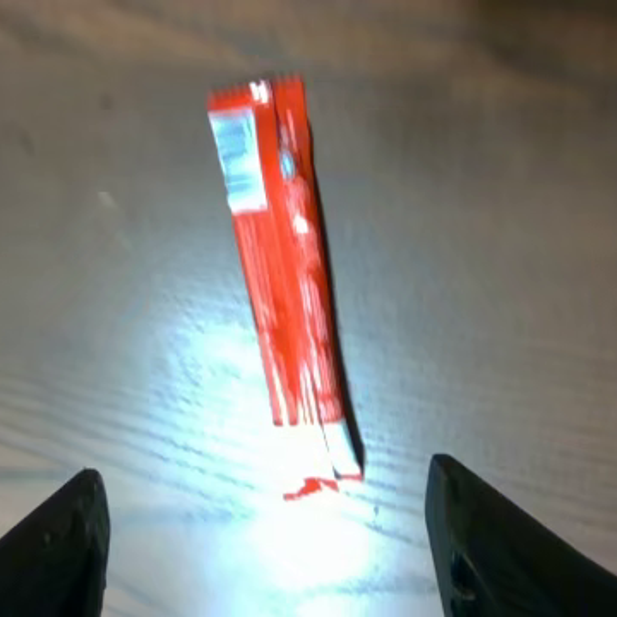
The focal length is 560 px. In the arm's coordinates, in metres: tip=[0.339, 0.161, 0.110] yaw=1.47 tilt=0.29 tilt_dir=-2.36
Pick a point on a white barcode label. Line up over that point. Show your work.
White barcode label: pixel (233, 122)
Going straight down, the gripper lands at: (327, 324)
Gap right in the image ≈ -0.035 m
Gap up in the image ≈ 0.072 m
Image right, in the arm's axes = (cos(yaw), sin(yaw)) = (cos(1.47), sin(1.47)) = (0.101, 0.995)
Image up, in the arm's axes = (-sin(yaw), cos(yaw)) = (-0.995, 0.101)
Move = gap right * image right + gap up * image up = -0.035 * (0.101, 0.995) + 0.072 * (-0.995, 0.101) = (-0.075, -0.028) m
Goal = tip + move = (0.339, 0.161) + (-0.075, -0.028) = (0.264, 0.133) m
Distance to move = sqrt((-0.075)^2 + (-0.028)^2) = 0.080 m
Lined up before the move (within 0.02 m)? 0.080 >= 0.02, so no
